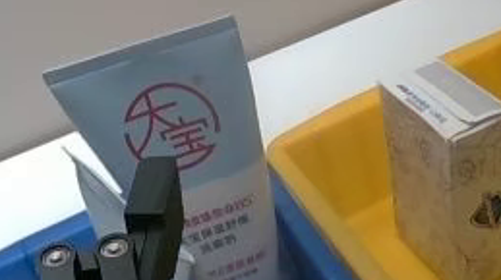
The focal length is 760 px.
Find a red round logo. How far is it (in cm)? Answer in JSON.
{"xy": [173, 118], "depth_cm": 26.1}
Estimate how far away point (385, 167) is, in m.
0.432
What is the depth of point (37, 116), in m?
0.551
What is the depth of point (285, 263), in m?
0.324
